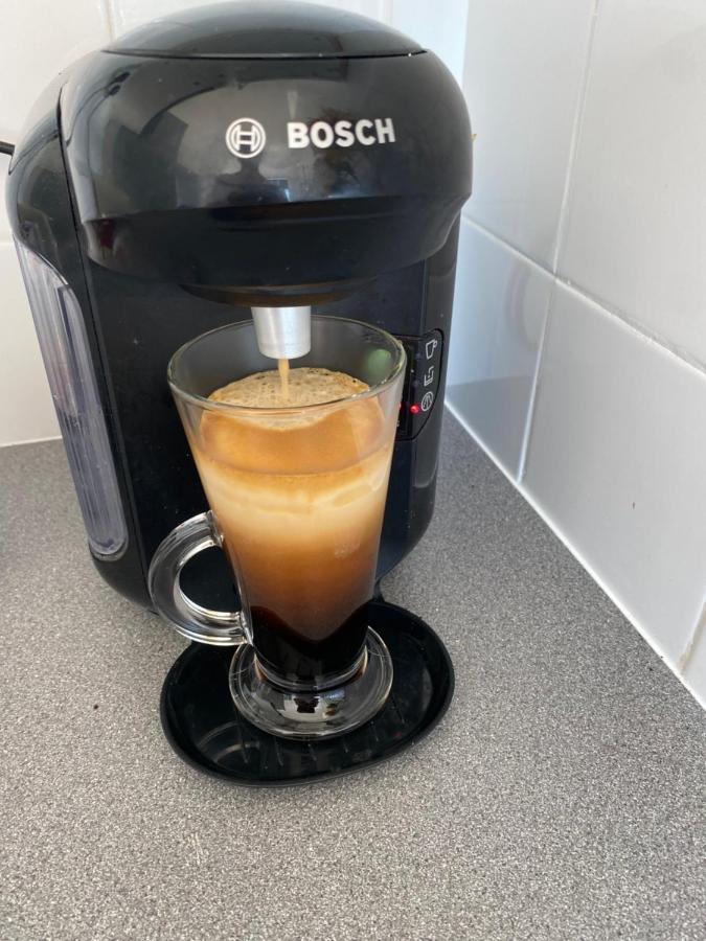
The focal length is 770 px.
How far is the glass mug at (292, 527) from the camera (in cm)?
39.5
